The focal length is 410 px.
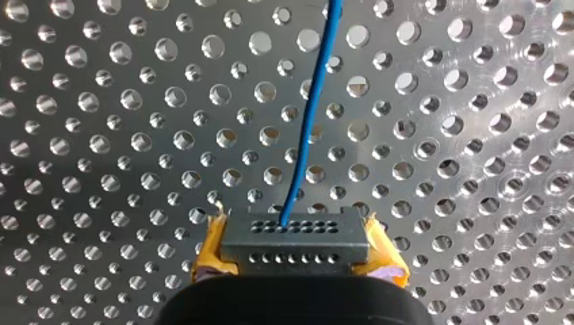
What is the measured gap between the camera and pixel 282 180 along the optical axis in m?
0.195

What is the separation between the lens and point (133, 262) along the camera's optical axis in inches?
8.62

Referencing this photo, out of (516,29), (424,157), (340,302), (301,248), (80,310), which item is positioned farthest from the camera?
(80,310)

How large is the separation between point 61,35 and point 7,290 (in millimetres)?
152

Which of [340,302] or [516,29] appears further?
[516,29]

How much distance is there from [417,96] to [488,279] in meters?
0.106

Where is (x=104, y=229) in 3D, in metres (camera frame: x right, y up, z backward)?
(-0.095, -0.029, -0.212)

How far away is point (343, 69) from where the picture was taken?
17.2 cm

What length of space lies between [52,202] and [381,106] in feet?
0.552

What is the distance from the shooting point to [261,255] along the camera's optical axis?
11.4cm

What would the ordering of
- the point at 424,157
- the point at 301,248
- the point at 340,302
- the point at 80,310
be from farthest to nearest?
the point at 80,310 > the point at 424,157 > the point at 301,248 > the point at 340,302

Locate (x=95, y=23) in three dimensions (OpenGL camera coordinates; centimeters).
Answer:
(-8.0, 6.2, -17.0)

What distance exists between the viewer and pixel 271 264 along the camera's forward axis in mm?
115

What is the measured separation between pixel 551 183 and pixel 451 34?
8.5 centimetres

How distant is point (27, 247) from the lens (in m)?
0.219

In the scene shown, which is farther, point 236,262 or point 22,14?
point 22,14

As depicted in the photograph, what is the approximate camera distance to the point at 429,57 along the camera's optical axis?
173 mm

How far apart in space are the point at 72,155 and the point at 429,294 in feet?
0.634

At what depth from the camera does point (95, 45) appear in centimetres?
17.4

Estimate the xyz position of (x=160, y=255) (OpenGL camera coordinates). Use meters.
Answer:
(-0.068, -0.043, -0.216)

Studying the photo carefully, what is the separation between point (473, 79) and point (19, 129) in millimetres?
205

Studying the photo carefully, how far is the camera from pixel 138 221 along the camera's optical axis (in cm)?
20.9

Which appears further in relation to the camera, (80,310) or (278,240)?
(80,310)
